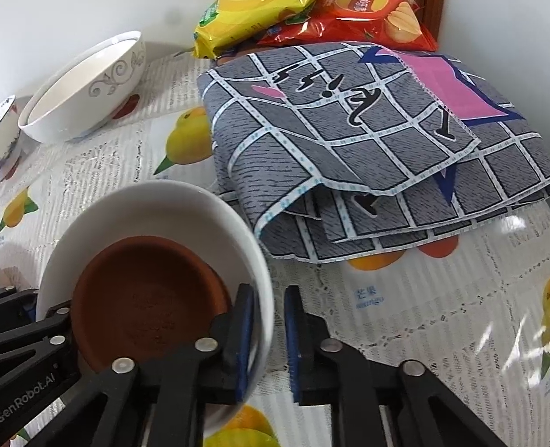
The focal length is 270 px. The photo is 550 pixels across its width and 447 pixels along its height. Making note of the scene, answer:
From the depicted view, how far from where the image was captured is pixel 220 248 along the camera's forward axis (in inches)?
4.79

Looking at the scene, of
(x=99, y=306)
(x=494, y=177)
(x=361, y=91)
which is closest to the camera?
(x=99, y=306)

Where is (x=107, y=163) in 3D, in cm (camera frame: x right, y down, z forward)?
(-15.9, -5.7, 21.7)

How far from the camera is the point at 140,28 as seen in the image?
29.1 cm

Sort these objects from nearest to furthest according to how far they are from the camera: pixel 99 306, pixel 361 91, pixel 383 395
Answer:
pixel 383 395
pixel 99 306
pixel 361 91

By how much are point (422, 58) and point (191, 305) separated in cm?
26.3

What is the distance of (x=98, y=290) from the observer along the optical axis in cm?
10.2

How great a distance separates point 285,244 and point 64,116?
256 mm

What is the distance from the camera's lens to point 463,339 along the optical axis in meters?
0.12

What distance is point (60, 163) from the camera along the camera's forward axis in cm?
23.4

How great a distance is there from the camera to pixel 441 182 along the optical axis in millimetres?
148

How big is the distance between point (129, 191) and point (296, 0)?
238mm

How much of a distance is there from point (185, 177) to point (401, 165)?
0.504 ft

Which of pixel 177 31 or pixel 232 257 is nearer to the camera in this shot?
pixel 232 257

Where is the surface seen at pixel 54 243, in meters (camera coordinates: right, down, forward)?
(-0.200, 0.018, 0.184)

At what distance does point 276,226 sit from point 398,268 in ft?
0.26

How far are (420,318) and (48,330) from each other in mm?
191

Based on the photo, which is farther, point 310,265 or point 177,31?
point 177,31

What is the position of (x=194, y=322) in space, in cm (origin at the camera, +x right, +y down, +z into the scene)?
(-3.7, 4.5, 11.4)

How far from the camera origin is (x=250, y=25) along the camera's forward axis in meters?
0.23

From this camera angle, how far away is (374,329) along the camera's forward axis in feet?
0.43

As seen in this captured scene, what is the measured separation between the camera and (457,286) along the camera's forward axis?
135mm

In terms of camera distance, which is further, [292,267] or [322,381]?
[292,267]
